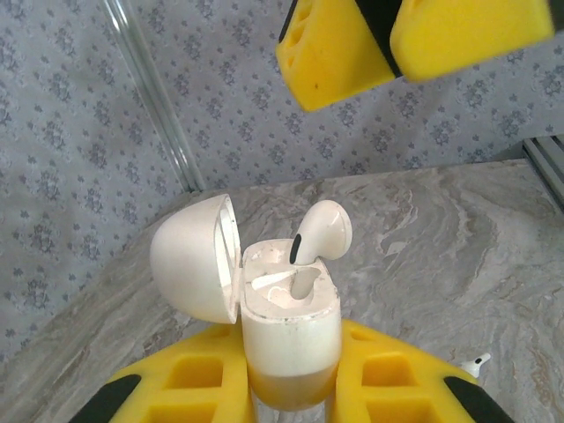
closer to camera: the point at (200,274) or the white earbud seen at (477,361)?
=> The point at (200,274).
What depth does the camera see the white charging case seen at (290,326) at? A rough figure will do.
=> ~61 mm.
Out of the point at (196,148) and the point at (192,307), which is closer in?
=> The point at (192,307).
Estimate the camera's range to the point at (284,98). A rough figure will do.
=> ~714 mm.
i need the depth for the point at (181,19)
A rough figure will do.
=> ~684 mm.
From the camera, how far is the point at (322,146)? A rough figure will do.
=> ~748 mm.
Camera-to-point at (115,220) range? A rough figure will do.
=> ~683 mm.
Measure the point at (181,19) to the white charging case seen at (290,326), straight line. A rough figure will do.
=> ~771 mm.
